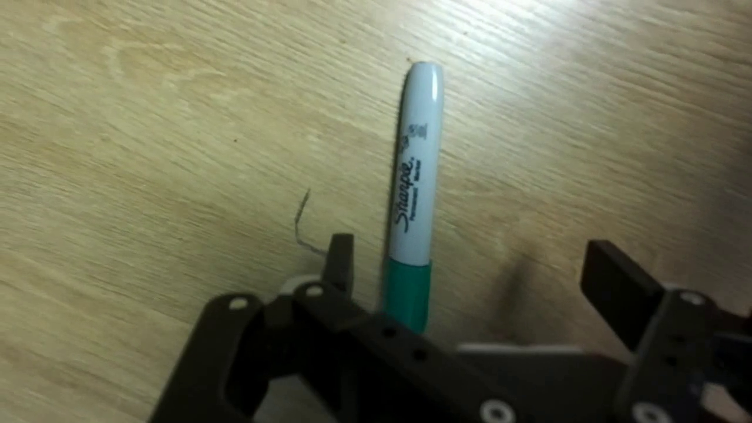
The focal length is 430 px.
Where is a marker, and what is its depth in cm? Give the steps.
Location: (408, 263)
Edges: (394, 195), (433, 198)
Span in the image = sqrt((433 - 394)**2 + (198 - 195)**2) = 39 px
Real span ~ 1.7 cm
Depth = focal length * real span / span in the image = 430 * 1.7 / 39 = 18.7 cm
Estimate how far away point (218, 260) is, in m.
0.211
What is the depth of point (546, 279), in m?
0.210
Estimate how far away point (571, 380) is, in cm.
8.7
